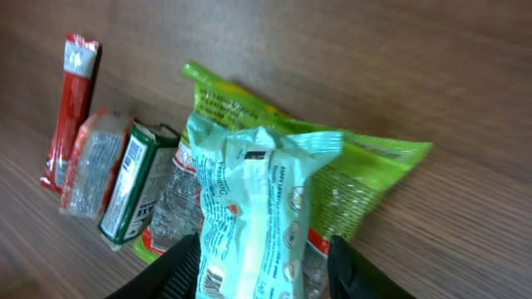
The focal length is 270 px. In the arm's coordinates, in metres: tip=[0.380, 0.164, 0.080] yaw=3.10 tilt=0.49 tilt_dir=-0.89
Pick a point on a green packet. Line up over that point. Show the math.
Green packet: at (154, 139)
Going straight down, the gripper lands at: (287, 218)
Offset right in the picture: about -0.103 m
Offset up in the picture: about 0.035 m
Picture right, in the arm's axes = (cos(yaw), sin(yaw)) = (cos(3.10), sin(3.10)) = (-0.999, 0.042)
Picture up, in the arm's axes = (-sin(yaw), cos(yaw)) = (-0.042, -0.999)
Move = offset right * picture right + offset up * picture up = -0.103 * (-0.999, 0.042) + 0.035 * (-0.042, -0.999) = (0.101, -0.039) m
New position = tip + move = (0.380, 0.164) + (0.101, -0.039) = (0.481, 0.125) m
Distance to move = sqrt(0.101^2 + (-0.039)^2) = 0.108 m
Lined up already (within 0.02 m)? 0.108 >= 0.02, so no
